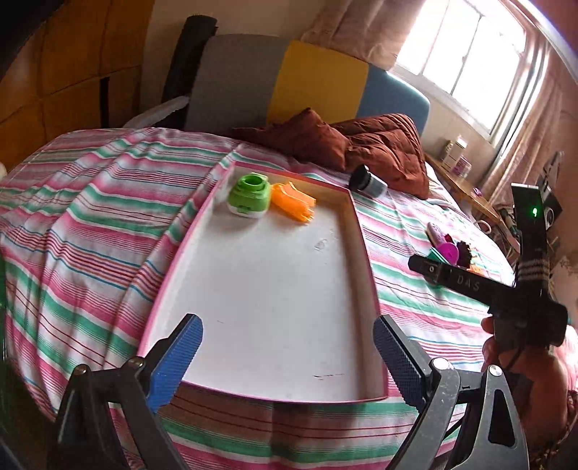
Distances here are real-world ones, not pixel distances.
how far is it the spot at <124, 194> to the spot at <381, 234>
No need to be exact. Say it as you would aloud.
sixteen inches
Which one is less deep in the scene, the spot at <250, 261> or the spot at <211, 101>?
the spot at <250, 261>
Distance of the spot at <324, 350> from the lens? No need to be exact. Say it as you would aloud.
seven inches
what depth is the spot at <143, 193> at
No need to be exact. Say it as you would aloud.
eleven inches
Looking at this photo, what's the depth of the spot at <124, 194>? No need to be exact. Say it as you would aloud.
ten inches
